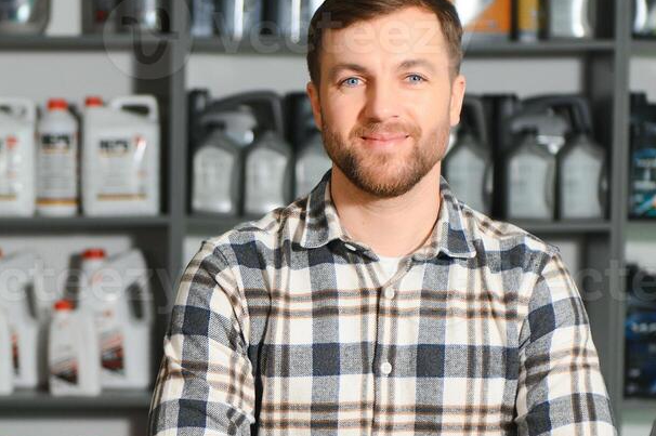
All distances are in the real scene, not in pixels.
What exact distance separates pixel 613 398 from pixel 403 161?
6.64ft

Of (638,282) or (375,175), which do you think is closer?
(375,175)

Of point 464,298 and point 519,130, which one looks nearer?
point 464,298

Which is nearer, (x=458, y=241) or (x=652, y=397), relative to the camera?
(x=458, y=241)

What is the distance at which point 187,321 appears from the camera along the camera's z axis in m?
2.04

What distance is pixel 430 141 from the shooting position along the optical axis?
205 cm

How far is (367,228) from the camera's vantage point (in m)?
2.12

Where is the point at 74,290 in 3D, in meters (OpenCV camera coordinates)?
(-0.65, 0.19, 4.00)

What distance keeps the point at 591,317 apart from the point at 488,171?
18.0 inches

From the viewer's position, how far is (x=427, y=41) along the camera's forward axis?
206 cm

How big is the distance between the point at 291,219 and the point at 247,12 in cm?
180

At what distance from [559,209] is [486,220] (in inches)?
69.7

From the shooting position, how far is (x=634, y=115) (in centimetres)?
402

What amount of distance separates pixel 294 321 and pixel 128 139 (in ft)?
6.09

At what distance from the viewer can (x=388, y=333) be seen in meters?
2.11

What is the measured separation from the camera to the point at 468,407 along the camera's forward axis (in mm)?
2099

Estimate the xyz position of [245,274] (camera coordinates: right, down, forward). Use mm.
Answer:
(-112, 76, 2116)

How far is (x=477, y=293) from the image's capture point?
2.12 meters

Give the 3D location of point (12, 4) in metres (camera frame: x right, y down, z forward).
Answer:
(-0.79, -0.53, 3.91)

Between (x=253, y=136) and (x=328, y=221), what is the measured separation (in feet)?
6.07

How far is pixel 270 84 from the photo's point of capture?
13.6 ft
